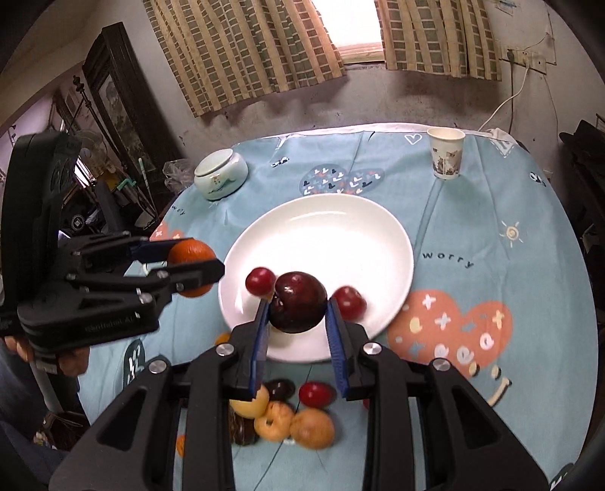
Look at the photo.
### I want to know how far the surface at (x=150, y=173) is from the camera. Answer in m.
Around 1.438 m.

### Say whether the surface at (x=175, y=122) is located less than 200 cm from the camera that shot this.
Yep.

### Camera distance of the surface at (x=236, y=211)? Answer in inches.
Around 18.3 in.

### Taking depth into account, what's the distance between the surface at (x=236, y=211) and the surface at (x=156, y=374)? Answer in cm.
Around 43.3 cm.

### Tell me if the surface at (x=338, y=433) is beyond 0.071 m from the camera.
Yep.

